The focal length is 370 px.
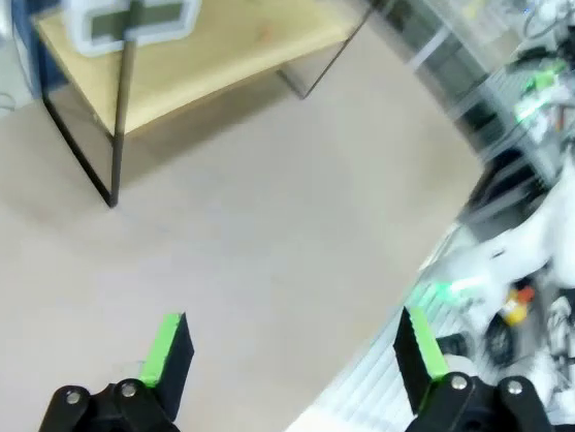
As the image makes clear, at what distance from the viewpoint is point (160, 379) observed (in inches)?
3.92

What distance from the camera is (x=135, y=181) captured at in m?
0.480

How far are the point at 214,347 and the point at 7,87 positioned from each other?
1.501 m

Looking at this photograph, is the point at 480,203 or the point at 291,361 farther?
the point at 480,203

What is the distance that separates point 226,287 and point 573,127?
2437 mm

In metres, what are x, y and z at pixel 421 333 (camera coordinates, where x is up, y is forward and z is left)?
(-0.038, 0.114, -0.044)

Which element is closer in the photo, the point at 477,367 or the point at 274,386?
the point at 274,386

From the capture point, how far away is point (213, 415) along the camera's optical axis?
0.416 metres

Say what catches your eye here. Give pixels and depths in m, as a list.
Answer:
- shelf (241, 31): 0.433 m

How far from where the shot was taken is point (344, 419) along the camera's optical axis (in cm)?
63.7

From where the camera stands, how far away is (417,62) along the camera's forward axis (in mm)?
1825

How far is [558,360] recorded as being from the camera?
0.851 meters

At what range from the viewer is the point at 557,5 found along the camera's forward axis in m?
1.235

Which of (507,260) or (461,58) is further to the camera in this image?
(461,58)

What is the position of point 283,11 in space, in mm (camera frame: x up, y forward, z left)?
(292, 484, 3)

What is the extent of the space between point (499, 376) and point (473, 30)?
1.504m

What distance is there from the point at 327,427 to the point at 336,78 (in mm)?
684

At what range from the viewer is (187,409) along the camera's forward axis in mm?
406
